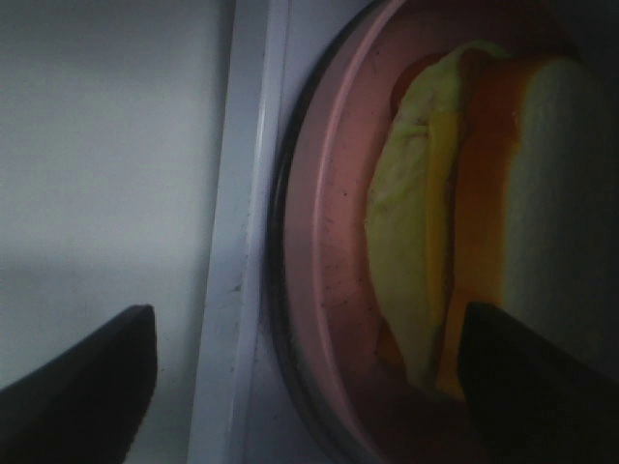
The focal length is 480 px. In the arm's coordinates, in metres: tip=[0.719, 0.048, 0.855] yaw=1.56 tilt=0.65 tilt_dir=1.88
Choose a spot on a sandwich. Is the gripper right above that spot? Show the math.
Sandwich: pixel (455, 221)
Spot straight below the gripper: (158, 252)
Offset right in the image ≈ 0.089 m
Offset up in the image ≈ 0.017 m
Image right, in the arm's axes = (cos(yaw), sin(yaw)) = (cos(1.56), sin(1.56)) = (0.011, 1.000)
Image up, in the arm's axes = (-sin(yaw), cos(yaw)) = (-1.000, 0.011)
Move = offset right × image right + offset up × image up = 0.089 × (0.011, 1.000) + 0.017 × (-1.000, 0.011) = (-0.016, 0.089) m
Target = tip + move = (0.719, 0.048) + (-0.016, 0.089) = (0.703, 0.137) m
Length of the move = √((-0.016)² + 0.089²) = 0.090 m
Lined up (within 0.02 m)? 0.090 ≥ 0.02, so no
